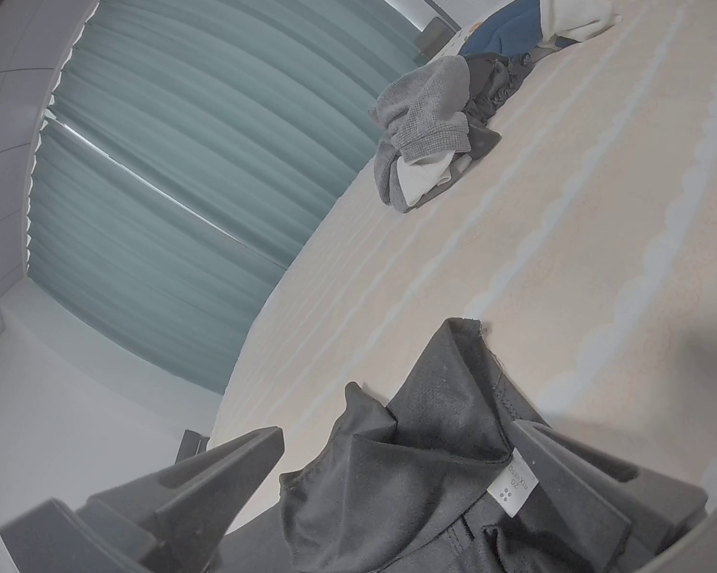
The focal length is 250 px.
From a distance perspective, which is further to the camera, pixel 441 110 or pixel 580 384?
pixel 441 110

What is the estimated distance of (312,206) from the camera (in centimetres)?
151.7

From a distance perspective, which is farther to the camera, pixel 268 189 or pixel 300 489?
pixel 268 189

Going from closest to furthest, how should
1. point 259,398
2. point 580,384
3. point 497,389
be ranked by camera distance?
point 580,384 < point 497,389 < point 259,398

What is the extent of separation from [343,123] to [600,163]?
148.1cm

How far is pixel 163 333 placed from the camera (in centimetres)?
183.7

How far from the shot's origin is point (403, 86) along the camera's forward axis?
0.301 metres

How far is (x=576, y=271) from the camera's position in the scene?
10.2 centimetres

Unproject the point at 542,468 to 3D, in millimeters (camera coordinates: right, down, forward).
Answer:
(60, 60, 55)

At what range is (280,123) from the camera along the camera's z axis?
1.260m

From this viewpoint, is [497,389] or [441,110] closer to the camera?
[497,389]

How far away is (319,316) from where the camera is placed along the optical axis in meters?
0.418

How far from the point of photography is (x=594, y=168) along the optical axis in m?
0.115

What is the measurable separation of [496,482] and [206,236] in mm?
1850

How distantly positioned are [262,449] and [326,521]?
0.411 ft

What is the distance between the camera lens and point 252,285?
173.7 cm

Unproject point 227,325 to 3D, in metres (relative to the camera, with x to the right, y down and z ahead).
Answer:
(-1.053, 0.295, 1.872)

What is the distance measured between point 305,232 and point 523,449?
1628 mm

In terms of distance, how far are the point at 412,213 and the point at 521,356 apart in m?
0.256

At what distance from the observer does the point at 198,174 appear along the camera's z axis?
133.4 cm

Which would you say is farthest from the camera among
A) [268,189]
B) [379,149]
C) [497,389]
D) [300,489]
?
[268,189]

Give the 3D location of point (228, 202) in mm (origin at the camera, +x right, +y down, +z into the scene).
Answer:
(-818, -524, 1444)

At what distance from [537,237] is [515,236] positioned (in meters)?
0.018
